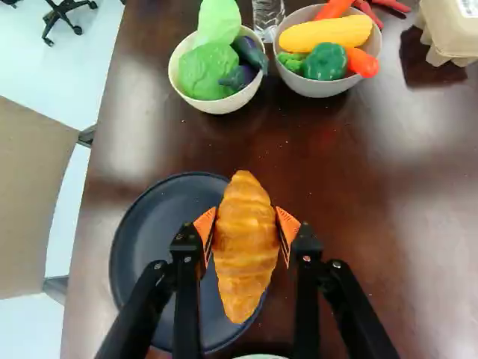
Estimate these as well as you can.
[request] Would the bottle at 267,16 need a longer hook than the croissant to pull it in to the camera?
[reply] yes
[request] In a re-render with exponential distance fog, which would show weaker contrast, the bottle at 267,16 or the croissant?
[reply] the bottle
